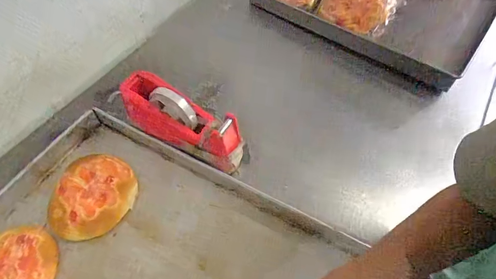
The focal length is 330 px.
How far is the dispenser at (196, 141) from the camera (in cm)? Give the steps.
Opposite edges: (118, 88), (242, 151)
True size ≈ 22.5 cm
Size in the image = √((242 − 118)² + (151 − 88)²) = 139 px
Depth = focal length × true size ÷ size in the image = 330 × 22.5 ÷ 139 = 53.4 cm
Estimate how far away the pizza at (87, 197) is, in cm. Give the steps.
Opposite edges: (50, 198), (135, 198)
True size ≈ 13.2 cm
Size in the image = 135 − 50 = 85 px
Depth = focal length × true size ÷ size in the image = 330 × 13.2 ÷ 85 = 51.2 cm
